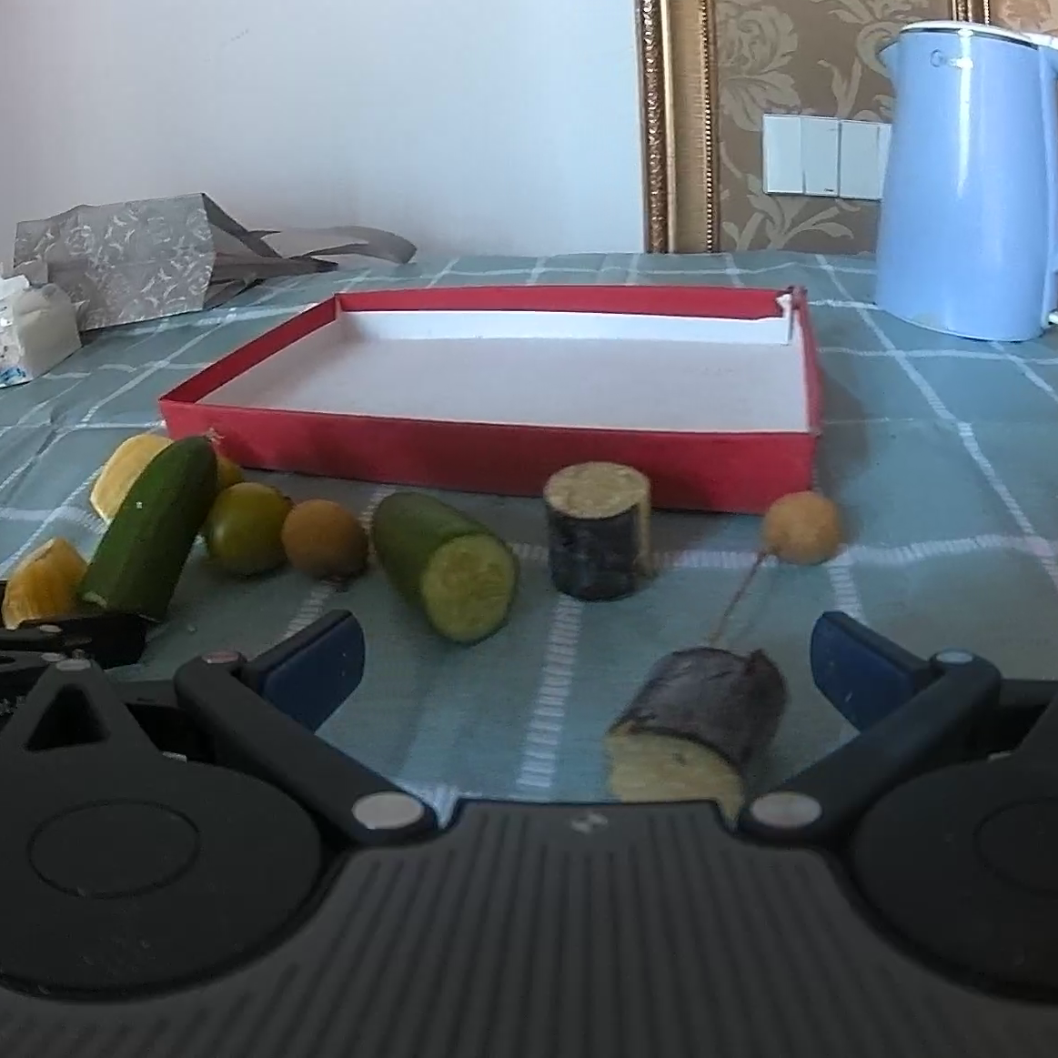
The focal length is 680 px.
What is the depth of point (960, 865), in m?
0.044
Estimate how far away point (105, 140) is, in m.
0.778
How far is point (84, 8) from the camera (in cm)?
67.0
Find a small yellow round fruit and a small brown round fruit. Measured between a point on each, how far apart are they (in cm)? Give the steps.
Small yellow round fruit: at (801, 521), depth ≈ 21.8 cm
Small brown round fruit: at (327, 542), depth ≈ 22.1 cm
Offset across the image ≈ 16.1 cm
Depth offset = 22.1 − 21.8 = 0.3 cm
Total distance = √(offset across the image² + depth offset²) = √(16.1² + 0.3²) = 16.1 cm
